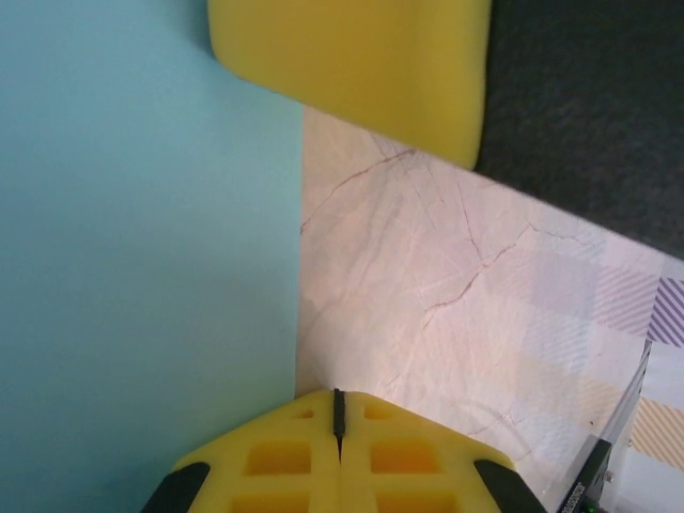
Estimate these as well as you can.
**Question:** what is distance of the surface at 516,436 to the camera
Measure in cm. Answer in JSON.
**Answer:** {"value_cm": 20.4}

**Question:** what is distance of the surface at 109,377 to the camera
Measure in cm. Answer in JSON.
**Answer:** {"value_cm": 5.9}

**Question:** From the camera, how far is the surface at 330,346 (cm)? Answer in JSON.
**Answer:** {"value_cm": 9.1}

**Question:** The surface at 280,307 or the surface at 544,495, which one's closer? Answer in JSON.
**Answer:** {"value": "surface at 280,307"}

**Question:** Estimate how far from the lens the surface at 585,493 is. Measure in cm. Answer in JSON.
**Answer:** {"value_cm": 34.6}

